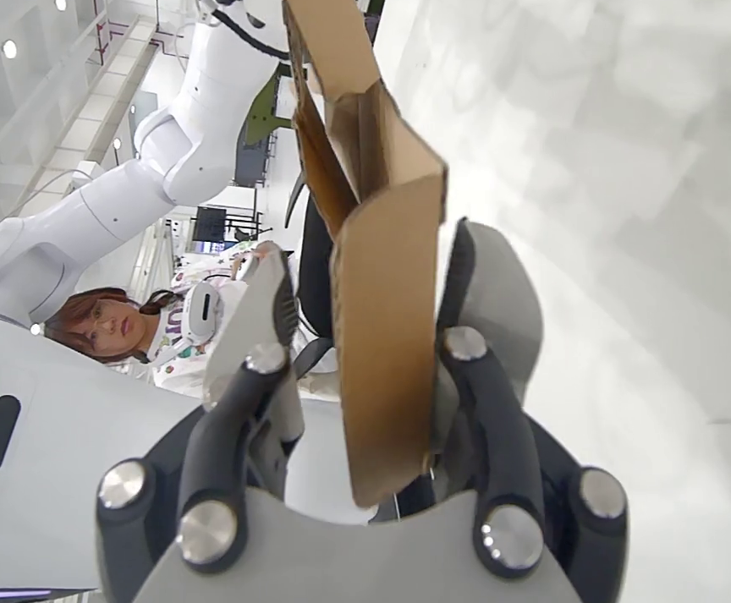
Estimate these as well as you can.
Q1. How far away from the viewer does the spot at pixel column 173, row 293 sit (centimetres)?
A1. About 107.0 centimetres from the camera.

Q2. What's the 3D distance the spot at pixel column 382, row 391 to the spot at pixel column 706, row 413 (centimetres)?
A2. I get 16.4 centimetres.

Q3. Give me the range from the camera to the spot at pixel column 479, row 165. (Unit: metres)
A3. 0.332 metres or so.

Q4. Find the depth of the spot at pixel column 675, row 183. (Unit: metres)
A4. That's 0.174 metres.

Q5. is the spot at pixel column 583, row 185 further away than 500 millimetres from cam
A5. nope

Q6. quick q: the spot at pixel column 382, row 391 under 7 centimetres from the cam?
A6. nope

